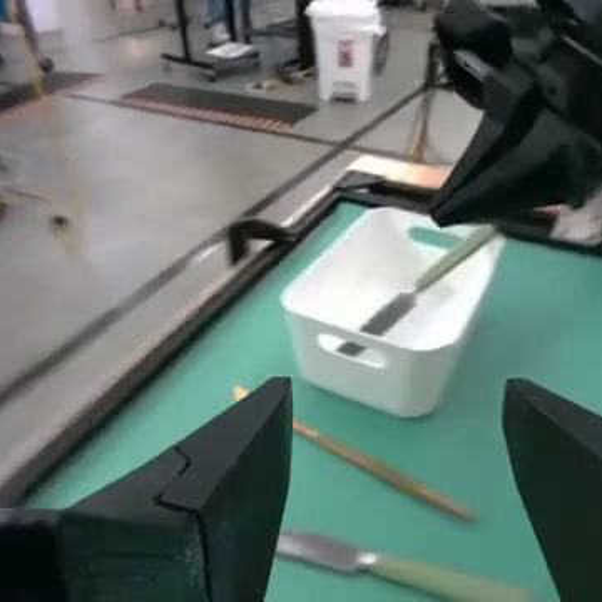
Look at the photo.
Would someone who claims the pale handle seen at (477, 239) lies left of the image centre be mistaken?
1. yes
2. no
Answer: 1. yes
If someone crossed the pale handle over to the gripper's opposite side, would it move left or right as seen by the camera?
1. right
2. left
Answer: 2. left
